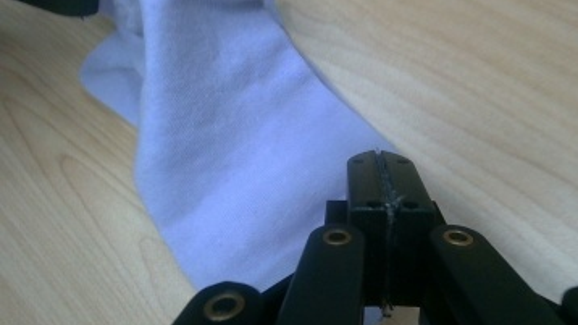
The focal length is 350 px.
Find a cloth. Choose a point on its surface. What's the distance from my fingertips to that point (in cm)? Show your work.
Where the fingertips would meet: at (369, 193), depth ≈ 11.2 cm
Cloth: at (251, 136), depth ≈ 15.0 cm
Forward = object depth - fingertip depth = 15.0 - 11.2 = 3.8 cm
Right of the fingertips ≈ -4.7 cm
Down from the fingertips ≈ -2.1 cm
Total distance = sqrt(forward^2 + right^2 + down^2) = sqrt(3.8^2 + (-4.7)^2 + (-2.1)^2) = 6.4 cm
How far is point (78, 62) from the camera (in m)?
0.177
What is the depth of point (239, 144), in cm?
14.8
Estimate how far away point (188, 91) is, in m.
0.148
